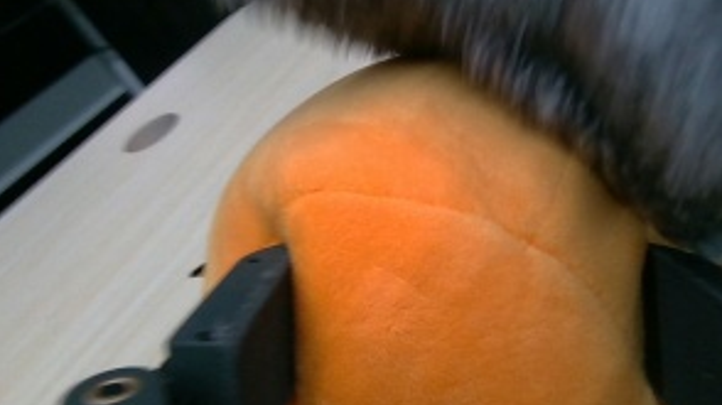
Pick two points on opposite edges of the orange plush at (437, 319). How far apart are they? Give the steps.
Actual size ≈ 5.9 cm
Edges: (299, 351), (639, 274)
Apparent size = √((639 - 299)² + (351 - 274)²) = 349 px
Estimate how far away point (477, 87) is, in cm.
9.2
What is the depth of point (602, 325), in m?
0.086
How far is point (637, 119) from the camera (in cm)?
8.8
